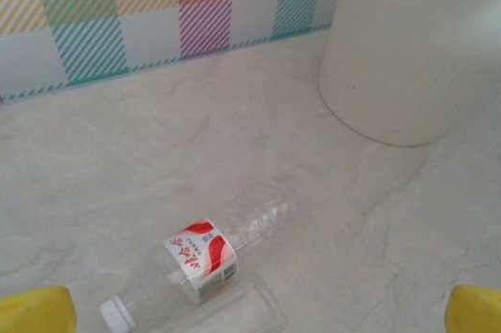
<question>How far away along the pointing direction is the white-capped bottle at pixel (203, 254) from the gripper fingertips? Reply in plain English.</question>
<answer>19.7 centimeters in the pointing direction.</answer>
<question>In the wrist view, how should the gripper be shifted to sit in line with the green-capped bottle at pixel (220, 329)? Reply in plain English.</question>
<answer>3.1 centimeters to the left and 18.7 centimeters down to line up with the green-capped bottle at pixel (220, 329).</answer>
<question>Is the white-capped bottle at pixel (203, 254) right of the gripper or left of it? Reply in plain English.</question>
<answer>Left, that's it.</answer>
<question>How far in front of the tool tip does the green-capped bottle at pixel (220, 329) sit along the gripper's axis, ignoring sideways offset? Reply in plain English.</question>
<answer>About 15.1 centimeters.</answer>
